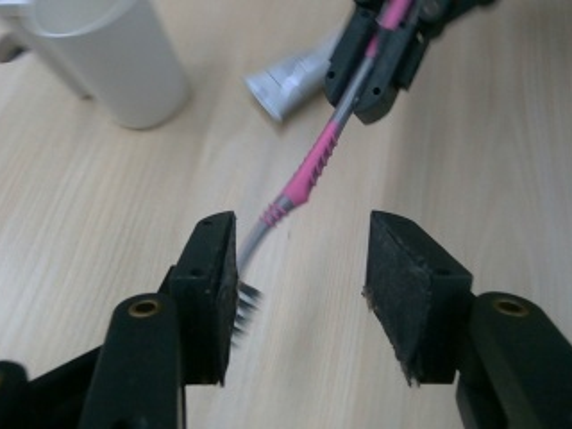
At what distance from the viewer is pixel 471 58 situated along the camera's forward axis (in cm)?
28.3

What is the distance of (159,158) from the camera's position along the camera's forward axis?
293 mm

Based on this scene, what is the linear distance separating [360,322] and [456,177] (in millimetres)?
111

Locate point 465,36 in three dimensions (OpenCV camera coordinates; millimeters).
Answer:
(133, -132, 292)

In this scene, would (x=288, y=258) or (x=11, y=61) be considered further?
(x=11, y=61)

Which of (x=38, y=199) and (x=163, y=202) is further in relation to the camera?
(x=38, y=199)

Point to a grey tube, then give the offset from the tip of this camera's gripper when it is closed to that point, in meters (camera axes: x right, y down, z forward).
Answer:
(286, 84), offset (-0.005, -0.099, 0.161)

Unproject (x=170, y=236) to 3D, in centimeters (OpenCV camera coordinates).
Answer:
(-8.0, 1.5, 26.5)

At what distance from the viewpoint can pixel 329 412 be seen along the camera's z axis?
0.685 ft

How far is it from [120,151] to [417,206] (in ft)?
0.739

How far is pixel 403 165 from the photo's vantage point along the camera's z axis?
25.9 cm

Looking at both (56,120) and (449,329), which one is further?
(56,120)

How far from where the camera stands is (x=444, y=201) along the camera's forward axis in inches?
9.65

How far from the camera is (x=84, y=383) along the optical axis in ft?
0.211

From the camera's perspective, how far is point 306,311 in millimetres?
231

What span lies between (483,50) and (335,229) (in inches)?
6.82

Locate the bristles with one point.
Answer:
(247, 302)

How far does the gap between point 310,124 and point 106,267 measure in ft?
0.577

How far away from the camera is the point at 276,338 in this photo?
228mm
